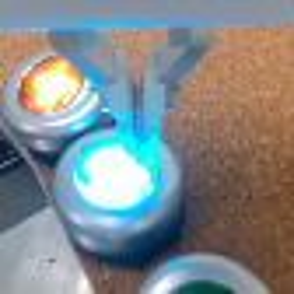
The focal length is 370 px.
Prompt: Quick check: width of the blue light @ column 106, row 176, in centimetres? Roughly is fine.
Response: Approx. 4 centimetres

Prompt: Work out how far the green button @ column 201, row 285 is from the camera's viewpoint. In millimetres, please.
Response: Approx. 150 millimetres

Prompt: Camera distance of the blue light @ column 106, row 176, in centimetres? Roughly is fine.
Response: Approx. 17 centimetres

